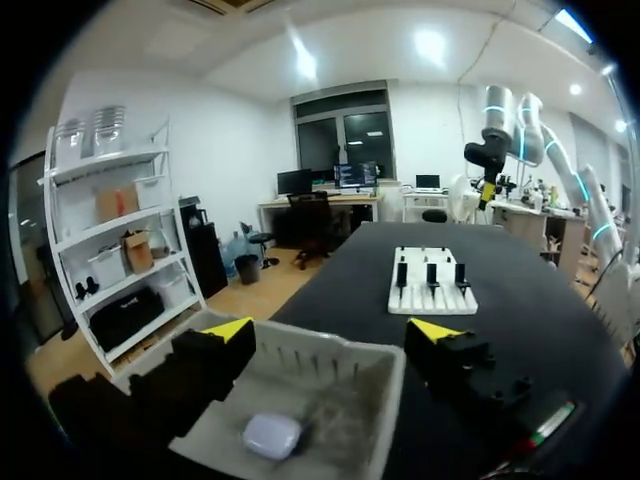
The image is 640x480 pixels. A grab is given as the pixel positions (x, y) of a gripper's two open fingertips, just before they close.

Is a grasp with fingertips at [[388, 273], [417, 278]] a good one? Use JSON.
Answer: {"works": true}

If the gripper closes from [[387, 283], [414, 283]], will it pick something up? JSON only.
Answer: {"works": true}

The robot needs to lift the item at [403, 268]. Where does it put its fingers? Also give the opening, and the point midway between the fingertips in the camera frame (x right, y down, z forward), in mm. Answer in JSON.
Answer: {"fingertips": [[391, 280], [412, 281]], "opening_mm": 40, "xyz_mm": [137, 70, 380]}

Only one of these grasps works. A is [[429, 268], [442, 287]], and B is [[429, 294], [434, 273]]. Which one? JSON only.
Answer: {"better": "B", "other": "slips"}

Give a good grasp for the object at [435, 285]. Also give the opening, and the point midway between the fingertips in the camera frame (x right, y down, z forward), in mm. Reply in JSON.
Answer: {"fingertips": [[414, 280], [447, 279]], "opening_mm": 68, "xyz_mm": [195, 69, 367]}

